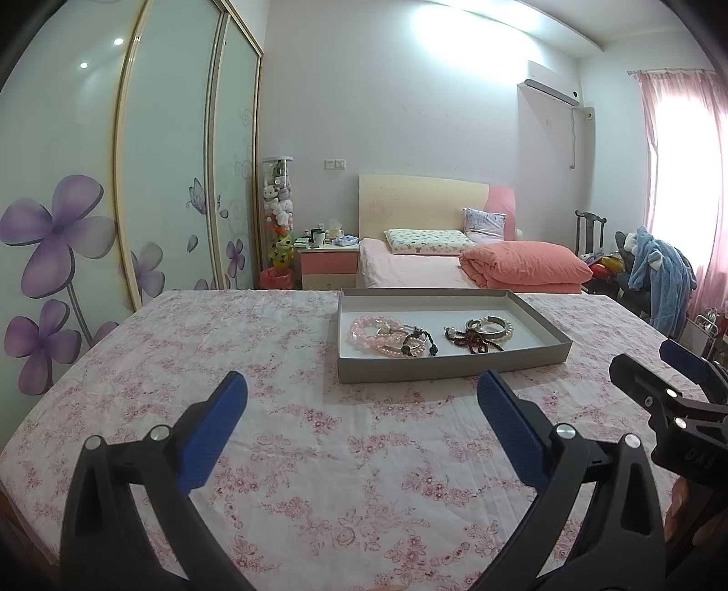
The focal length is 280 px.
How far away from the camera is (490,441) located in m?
0.218

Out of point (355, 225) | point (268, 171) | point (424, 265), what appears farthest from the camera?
point (355, 225)

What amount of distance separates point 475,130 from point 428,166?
61.6cm

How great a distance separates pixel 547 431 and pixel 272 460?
0.704 ft

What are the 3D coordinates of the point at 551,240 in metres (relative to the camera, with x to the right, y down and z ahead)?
(2.057, -0.607, 2.499)

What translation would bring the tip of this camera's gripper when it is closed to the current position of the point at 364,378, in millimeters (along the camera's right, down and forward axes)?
(2, 56, 169)

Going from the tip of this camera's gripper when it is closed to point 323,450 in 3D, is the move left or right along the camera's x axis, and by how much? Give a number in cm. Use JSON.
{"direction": "left", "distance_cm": 3.4}

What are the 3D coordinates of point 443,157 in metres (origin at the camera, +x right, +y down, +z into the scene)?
(0.707, -1.216, 2.170)

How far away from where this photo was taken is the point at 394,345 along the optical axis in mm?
374

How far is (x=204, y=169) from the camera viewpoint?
1274 mm

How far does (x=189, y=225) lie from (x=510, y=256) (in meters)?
1.654

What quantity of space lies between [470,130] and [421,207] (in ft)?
2.952

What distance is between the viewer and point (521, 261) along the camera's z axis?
125.2 cm

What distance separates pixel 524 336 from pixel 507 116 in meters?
2.677

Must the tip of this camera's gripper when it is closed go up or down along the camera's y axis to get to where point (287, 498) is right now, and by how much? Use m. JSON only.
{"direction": "down", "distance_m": 0.120}

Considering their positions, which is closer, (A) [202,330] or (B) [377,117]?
(A) [202,330]

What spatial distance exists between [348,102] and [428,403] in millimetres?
2425

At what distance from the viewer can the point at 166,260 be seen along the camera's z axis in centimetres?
101.2

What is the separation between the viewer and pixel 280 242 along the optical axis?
7.037 ft

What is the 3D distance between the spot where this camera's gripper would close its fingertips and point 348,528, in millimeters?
131

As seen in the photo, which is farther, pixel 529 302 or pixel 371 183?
pixel 371 183

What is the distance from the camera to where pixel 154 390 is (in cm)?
25.3

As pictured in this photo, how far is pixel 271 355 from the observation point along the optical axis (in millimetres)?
347

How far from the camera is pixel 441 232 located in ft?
7.184

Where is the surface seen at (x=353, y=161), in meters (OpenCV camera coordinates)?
(-0.079, -1.132, 2.147)

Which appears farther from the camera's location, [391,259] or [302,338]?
[391,259]

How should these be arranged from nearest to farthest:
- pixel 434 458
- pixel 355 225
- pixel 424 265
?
pixel 434 458 < pixel 424 265 < pixel 355 225
